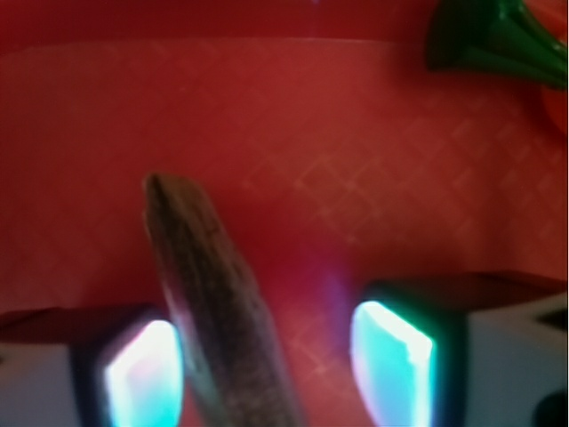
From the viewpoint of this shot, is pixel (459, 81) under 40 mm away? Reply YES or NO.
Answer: NO.
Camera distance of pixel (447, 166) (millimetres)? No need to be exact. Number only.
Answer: 64
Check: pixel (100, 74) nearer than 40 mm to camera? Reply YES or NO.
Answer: NO.
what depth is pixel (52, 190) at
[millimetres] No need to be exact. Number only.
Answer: 65
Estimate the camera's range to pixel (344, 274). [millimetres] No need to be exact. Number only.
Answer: 65
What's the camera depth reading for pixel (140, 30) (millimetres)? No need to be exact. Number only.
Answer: 64
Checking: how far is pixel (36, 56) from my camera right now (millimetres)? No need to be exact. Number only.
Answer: 66
